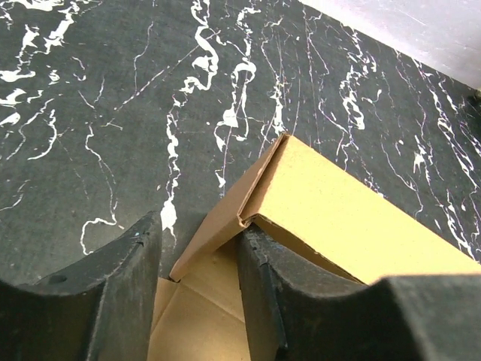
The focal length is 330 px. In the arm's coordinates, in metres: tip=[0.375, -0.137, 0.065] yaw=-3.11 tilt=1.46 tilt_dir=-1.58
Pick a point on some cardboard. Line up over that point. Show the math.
Cardboard: at (295, 195)
Where the gripper would land: (164, 258)
Offset right in the image ≈ 0.024 m
Offset up in the image ≈ -0.004 m
Image right, in the arm's axes = (cos(yaw), sin(yaw)) = (cos(-3.11), sin(-3.11)) = (-1.000, -0.032)
Image up, in the arm's axes = (-sin(yaw), cos(yaw)) = (0.032, -1.000)
Move = offset right × image right + offset up × image up = 0.024 × (-1.000, -0.032) + (-0.004) × (0.032, -1.000) = (-0.024, 0.003) m
Goal = tip + move = (0.375, -0.137) + (-0.024, 0.003) = (0.351, -0.134) m
Length of the move = √((-0.024)² + 0.003²) = 0.024 m
Lined up before the move (within 0.02 m)? 0.024 ≥ 0.02, so no
